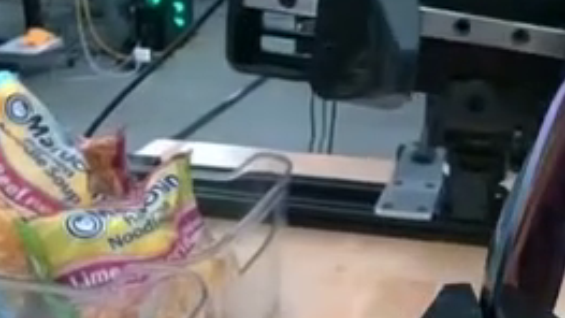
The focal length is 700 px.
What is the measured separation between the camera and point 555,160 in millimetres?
107

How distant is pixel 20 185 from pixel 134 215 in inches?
2.67

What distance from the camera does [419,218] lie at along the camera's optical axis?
0.589 m

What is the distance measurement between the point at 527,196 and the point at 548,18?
0.149 m

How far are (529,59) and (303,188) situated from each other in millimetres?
443

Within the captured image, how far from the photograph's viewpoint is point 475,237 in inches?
22.81

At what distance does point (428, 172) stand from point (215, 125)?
2.856 meters

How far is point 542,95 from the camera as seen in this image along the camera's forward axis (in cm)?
24.8

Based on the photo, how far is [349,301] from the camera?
0.513m

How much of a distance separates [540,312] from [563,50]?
6.60 inches

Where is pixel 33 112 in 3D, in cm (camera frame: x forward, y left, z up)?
(49.0, 15.9, 2.9)

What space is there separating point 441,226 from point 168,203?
0.239 metres

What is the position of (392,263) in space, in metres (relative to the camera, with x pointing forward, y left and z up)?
(0.561, -0.090, -0.085)

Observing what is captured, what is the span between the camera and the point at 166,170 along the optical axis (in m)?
0.492

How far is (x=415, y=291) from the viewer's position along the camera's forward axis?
0.520m

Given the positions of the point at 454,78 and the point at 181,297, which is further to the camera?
the point at 181,297

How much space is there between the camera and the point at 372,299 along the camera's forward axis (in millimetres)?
515

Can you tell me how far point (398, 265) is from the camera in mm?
556

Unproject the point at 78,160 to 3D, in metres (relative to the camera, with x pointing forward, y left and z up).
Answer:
(0.490, 0.131, -0.001)
